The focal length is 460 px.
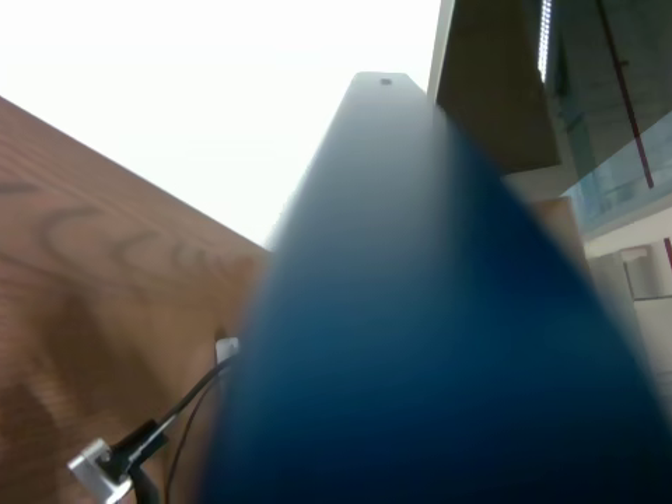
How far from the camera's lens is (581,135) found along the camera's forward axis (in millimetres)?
3334

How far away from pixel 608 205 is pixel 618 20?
4.276 feet

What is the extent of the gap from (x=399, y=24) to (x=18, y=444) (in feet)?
1.408

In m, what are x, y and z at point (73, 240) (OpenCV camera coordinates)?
(-0.240, -0.011, 0.434)

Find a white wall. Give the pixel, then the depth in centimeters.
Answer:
(199, 97), 41.5 centimeters

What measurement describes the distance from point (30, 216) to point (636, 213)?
283.8 centimetres

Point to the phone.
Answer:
[451,322]

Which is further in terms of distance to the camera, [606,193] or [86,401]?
[606,193]

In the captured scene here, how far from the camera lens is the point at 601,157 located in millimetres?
3236

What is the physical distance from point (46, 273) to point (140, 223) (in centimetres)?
17.6

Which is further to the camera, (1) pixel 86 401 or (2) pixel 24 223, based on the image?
(1) pixel 86 401

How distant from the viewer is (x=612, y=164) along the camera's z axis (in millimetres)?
3238

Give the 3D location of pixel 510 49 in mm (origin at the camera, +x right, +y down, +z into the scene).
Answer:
(437, -506, 1103)

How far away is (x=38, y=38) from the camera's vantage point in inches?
12.37

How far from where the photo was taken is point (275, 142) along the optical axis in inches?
21.27

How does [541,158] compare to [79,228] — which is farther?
[541,158]

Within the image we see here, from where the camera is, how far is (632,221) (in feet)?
8.206

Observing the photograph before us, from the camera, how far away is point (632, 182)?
9.927ft

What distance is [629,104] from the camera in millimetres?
2989
